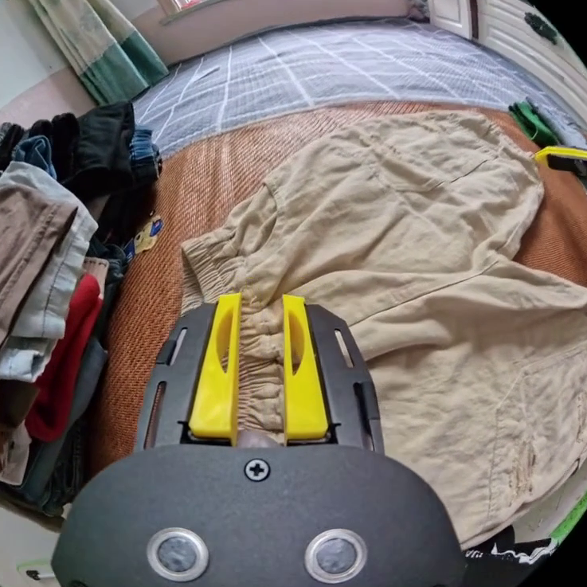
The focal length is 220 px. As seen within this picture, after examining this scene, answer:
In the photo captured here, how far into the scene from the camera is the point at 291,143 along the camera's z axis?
61.3cm

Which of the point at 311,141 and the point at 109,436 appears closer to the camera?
the point at 109,436

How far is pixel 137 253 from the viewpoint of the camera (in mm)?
545

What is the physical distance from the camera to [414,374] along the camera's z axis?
1.019 feet

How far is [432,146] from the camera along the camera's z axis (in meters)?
0.540

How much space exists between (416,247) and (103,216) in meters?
0.821

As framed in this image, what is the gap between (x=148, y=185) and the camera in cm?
61.6

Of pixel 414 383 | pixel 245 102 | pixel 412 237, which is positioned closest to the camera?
pixel 414 383

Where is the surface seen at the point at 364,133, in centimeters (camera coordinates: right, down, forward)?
(23.6, -49.3, 58.7)

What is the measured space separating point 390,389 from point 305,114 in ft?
2.887

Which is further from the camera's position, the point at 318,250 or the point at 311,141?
the point at 311,141

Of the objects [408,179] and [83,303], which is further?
[408,179]

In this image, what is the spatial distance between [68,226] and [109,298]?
27.3 cm

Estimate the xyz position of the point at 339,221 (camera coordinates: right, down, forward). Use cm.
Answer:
(9.0, -13.7, 41.6)

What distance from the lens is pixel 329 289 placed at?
36.5 centimetres

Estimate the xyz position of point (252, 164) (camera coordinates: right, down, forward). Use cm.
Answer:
(-11.0, -38.5, 59.9)

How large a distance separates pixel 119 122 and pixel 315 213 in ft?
2.123

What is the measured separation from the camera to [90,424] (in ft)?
1.159

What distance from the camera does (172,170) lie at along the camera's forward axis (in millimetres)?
660

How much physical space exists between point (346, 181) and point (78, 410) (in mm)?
768

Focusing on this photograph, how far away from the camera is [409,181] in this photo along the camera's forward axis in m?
0.452

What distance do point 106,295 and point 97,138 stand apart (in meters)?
0.440

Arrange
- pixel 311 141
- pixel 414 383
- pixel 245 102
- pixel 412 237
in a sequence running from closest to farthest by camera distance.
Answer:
pixel 414 383 < pixel 412 237 < pixel 311 141 < pixel 245 102
